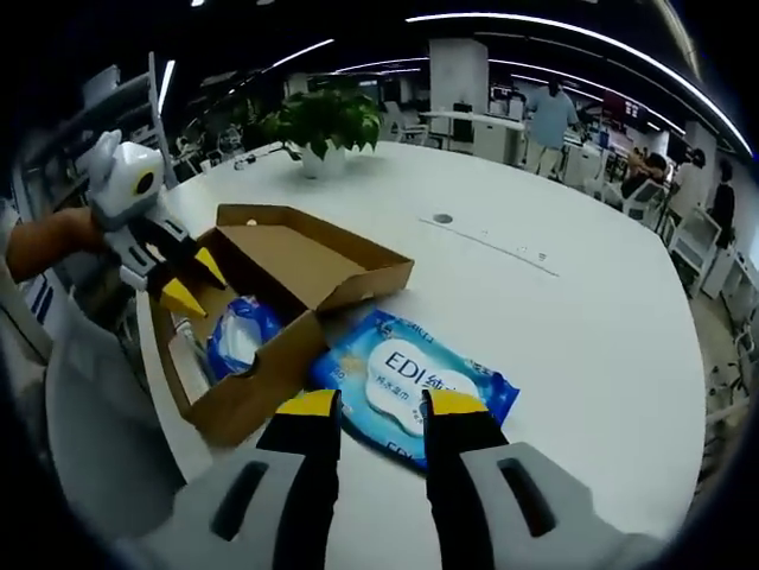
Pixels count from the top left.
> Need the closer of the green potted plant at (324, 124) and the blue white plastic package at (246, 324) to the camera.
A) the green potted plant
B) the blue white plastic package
B
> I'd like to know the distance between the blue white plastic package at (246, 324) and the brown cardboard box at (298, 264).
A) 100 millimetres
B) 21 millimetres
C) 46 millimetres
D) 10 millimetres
A
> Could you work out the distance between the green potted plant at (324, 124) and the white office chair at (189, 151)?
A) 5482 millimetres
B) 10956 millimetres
A
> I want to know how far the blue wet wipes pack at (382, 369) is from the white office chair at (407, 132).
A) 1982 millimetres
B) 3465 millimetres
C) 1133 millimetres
B
